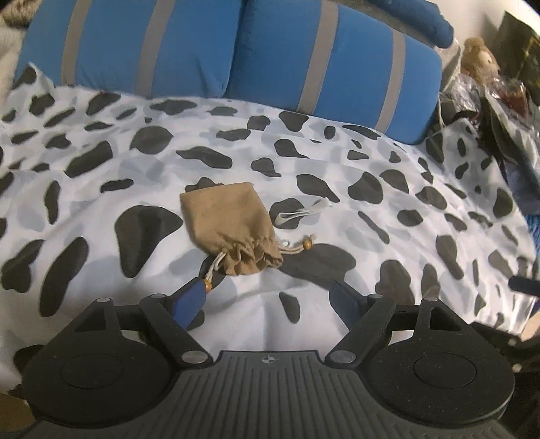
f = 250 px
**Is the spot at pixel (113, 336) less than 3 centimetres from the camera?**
no

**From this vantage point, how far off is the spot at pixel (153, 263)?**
22.1 centimetres

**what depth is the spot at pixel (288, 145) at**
44.8 centimetres

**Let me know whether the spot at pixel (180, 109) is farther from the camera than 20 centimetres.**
yes

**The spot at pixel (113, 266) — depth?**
21.1 centimetres

